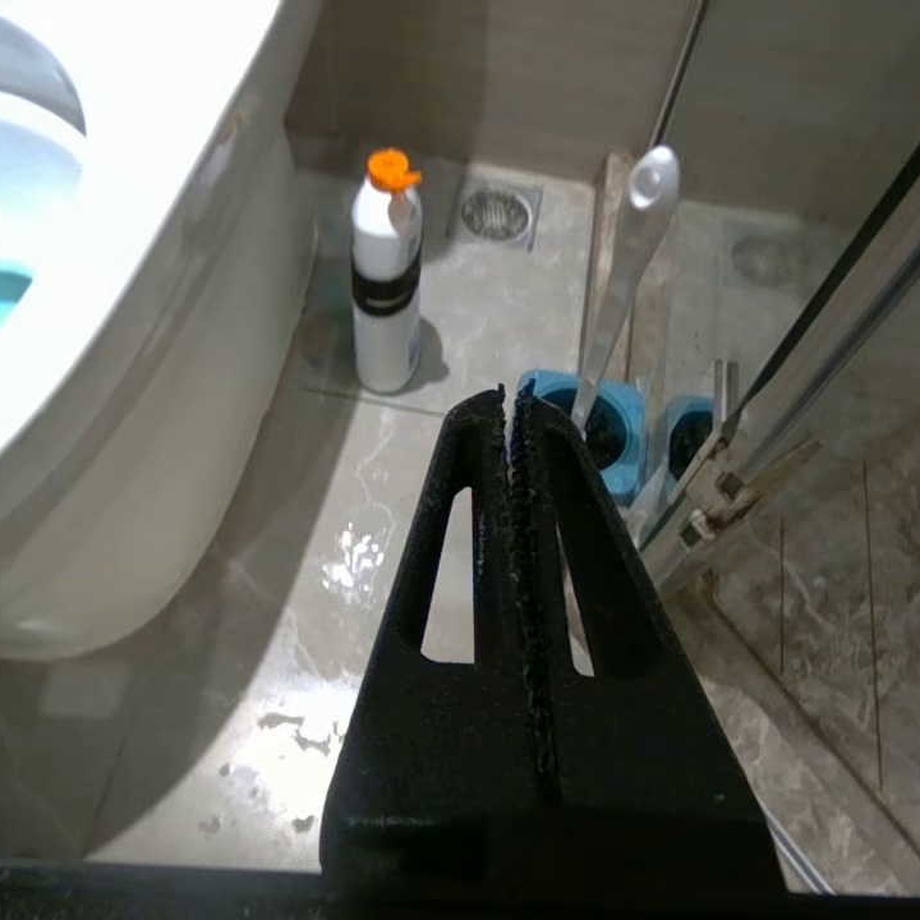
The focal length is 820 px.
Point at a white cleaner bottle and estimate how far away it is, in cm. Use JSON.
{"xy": [389, 199], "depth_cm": 63.7}
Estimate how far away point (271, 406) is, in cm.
83.1
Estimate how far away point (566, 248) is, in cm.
95.4
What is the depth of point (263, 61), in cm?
48.2
